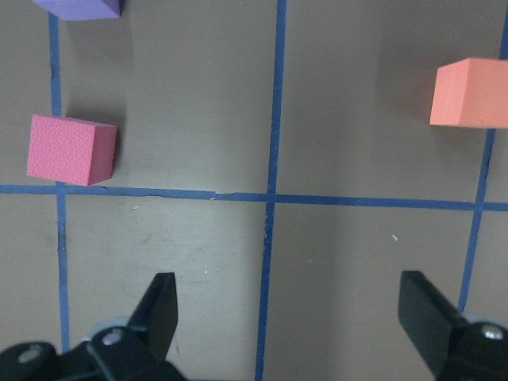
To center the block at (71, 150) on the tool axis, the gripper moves 19.6 cm left and 3.4 cm up.
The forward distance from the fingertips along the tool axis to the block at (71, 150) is 20.1 cm.
